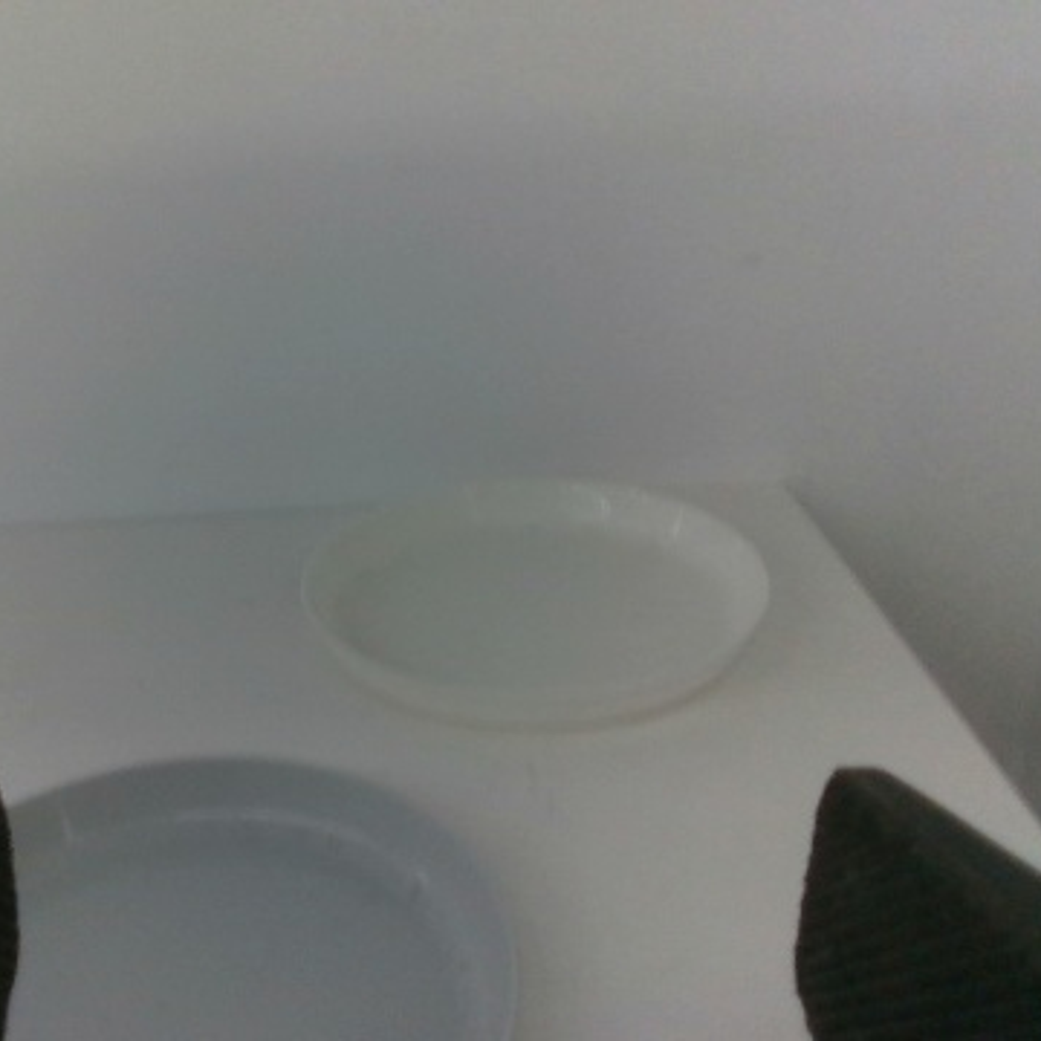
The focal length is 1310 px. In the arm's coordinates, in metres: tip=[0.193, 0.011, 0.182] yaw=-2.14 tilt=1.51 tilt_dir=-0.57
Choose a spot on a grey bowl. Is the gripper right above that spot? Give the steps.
Grey bowl: pixel (253, 886)
Spot straight below the gripper: below the picture
Error right in the picture ≈ -0.039 m
Error up in the picture ≈ 0.230 m
Picture right, in the arm's axes = (cos(yaw), sin(yaw)) = (cos(-2.14), sin(-2.14)) = (-0.539, -0.842)
Picture up, in the arm's axes = (-sin(yaw), cos(yaw)) = (0.842, -0.539)
Move = error right × picture right + error up × picture up = -0.039 × (-0.539, -0.842) + 0.230 × (0.842, -0.539) = (0.215, -0.091) m
Goal = tip + move = (0.193, 0.011) + (0.215, -0.091) = (0.408, -0.080) m
Distance to move = √(0.215² + (-0.091)²) = 0.233 m
Lined up (within 0.02 m)? 0.233 ≥ 0.02, so no
